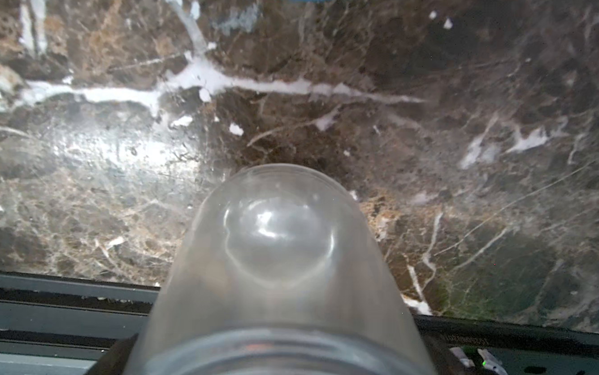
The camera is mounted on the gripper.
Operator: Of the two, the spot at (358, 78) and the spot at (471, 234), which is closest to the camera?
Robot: the spot at (358, 78)
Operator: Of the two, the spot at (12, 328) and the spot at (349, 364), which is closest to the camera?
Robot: the spot at (349, 364)
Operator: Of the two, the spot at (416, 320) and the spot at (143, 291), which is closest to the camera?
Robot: the spot at (143, 291)
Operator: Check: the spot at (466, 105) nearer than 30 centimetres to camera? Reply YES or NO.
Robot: YES
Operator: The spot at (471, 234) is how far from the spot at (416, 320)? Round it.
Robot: 6 centimetres
